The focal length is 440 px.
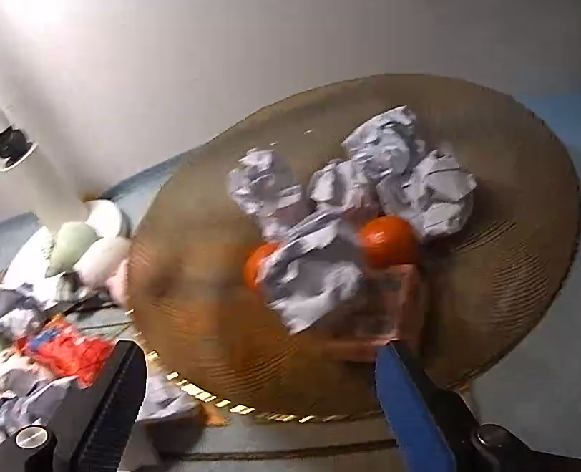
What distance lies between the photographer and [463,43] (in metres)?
0.345

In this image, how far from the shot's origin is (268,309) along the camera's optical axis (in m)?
0.282

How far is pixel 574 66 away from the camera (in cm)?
34.3

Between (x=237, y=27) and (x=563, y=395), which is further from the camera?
(x=237, y=27)

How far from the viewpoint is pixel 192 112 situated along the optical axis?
40.6 centimetres

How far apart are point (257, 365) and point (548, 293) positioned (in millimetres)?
157

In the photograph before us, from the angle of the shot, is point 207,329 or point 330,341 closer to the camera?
point 330,341

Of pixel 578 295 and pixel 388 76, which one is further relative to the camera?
pixel 388 76

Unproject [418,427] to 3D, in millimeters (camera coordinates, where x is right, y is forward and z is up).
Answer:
(28, 85, -41)

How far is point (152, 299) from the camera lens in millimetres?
252

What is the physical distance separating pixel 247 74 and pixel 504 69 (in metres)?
0.240

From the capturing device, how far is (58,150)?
0.434 meters

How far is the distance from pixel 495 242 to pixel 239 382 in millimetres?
169

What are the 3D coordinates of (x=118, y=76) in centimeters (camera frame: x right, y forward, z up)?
(-16.2, 37.9, 15.3)

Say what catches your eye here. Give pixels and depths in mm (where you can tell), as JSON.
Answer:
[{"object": "wide brown ribbed glass bowl", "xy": [525, 271]}, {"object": "blurred pink cardboard box", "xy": [388, 308], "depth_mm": 229}]

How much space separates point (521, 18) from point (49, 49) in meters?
0.443

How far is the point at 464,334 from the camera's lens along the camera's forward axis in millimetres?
222

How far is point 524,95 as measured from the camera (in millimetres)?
372
